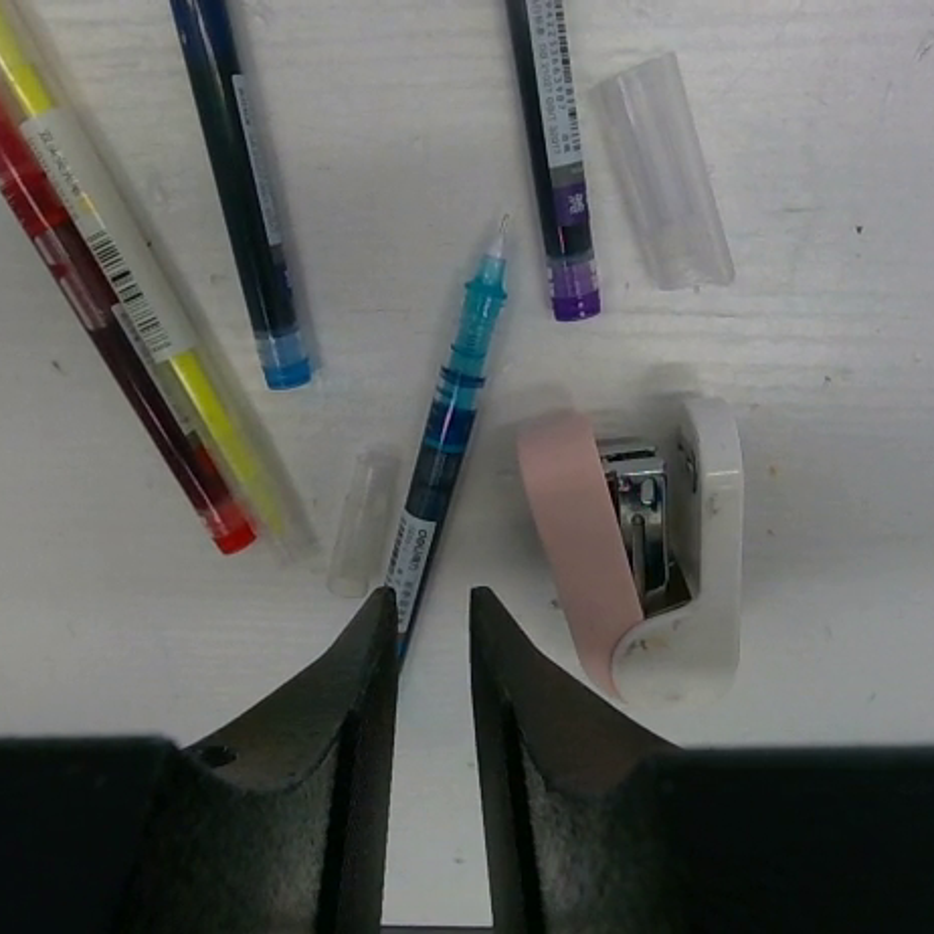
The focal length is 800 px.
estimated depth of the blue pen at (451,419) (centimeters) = 16.4
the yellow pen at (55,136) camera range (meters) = 0.147
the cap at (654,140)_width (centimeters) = 1.5
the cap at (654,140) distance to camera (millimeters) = 145
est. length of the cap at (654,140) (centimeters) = 4.0
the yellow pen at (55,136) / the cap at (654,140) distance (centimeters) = 11.1
